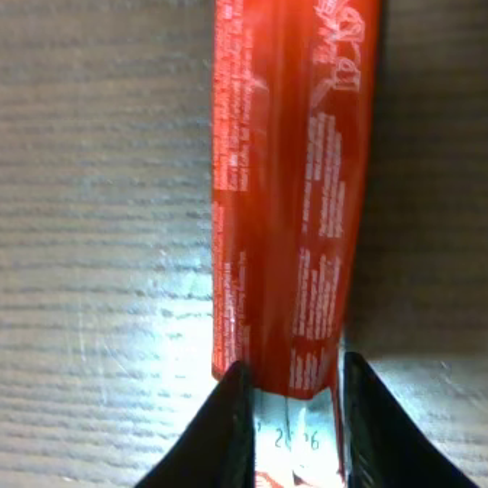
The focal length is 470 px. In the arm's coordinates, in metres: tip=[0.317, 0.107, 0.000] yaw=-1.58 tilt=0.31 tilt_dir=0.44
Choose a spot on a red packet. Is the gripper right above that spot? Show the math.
Red packet: at (297, 15)
Where the gripper would land: (284, 397)
Gap right in the picture ~ 0.002 m
Gap up in the picture ~ 0.074 m
Picture right, in the arm's axes = (cos(yaw), sin(yaw)) = (cos(-1.58), sin(-1.58)) = (-0.009, -1.000)
Picture up, in the arm's axes = (-sin(yaw), cos(yaw)) = (1.000, -0.009)
Move = gap right * picture right + gap up * picture up = 0.002 * (-0.009, -1.000) + 0.074 * (1.000, -0.009) = (0.074, -0.003) m
New position = tip + move = (0.317, 0.107) + (0.074, -0.003) = (0.391, 0.104) m
Length of the move = sqrt(0.074**2 + (-0.003)**2) = 0.074 m
Lined up (within 0.02 m)? 0.074 >= 0.02, so no
